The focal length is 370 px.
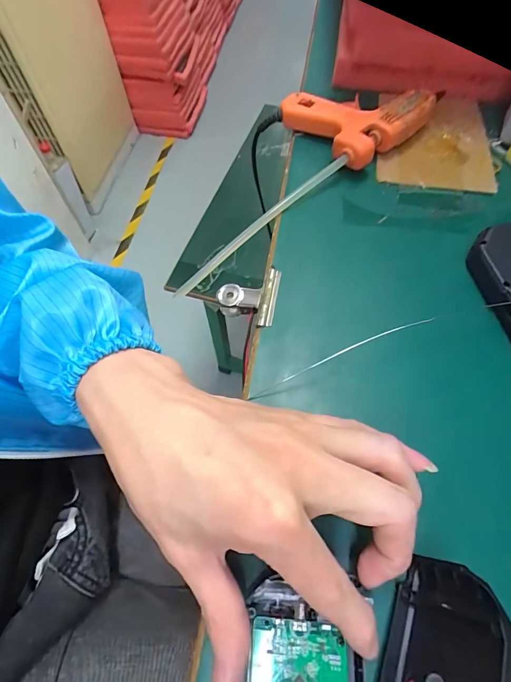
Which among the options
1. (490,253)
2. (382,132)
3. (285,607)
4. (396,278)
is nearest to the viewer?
(285,607)

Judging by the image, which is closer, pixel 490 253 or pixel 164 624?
pixel 490 253

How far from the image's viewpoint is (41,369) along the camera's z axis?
0.642ft

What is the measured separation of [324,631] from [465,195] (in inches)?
13.53

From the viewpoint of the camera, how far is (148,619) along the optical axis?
31.2 cm

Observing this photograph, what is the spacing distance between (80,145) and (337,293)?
4.052ft

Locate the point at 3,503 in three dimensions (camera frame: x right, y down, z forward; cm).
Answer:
(-19.2, 12.4, 28.3)

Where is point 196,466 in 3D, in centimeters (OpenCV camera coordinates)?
(-2.4, 5.2, 15.2)

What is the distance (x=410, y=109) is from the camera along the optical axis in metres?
0.334

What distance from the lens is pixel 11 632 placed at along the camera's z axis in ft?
0.914

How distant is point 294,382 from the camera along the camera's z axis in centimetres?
24.4

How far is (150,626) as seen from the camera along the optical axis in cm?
30.7

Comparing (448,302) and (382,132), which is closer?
(448,302)

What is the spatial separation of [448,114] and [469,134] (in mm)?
35

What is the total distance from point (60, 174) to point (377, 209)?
4.099ft

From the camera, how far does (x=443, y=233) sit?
0.998 ft

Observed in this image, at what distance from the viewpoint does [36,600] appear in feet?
0.948

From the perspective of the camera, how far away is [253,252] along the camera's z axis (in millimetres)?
661

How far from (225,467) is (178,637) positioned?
0.244m

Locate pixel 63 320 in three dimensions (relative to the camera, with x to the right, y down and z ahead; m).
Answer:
(-0.102, -0.011, 0.197)

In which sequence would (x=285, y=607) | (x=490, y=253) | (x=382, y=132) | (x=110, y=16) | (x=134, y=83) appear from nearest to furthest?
1. (x=285, y=607)
2. (x=490, y=253)
3. (x=382, y=132)
4. (x=110, y=16)
5. (x=134, y=83)

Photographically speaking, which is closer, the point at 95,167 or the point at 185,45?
the point at 95,167

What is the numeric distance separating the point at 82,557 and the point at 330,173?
0.387 m
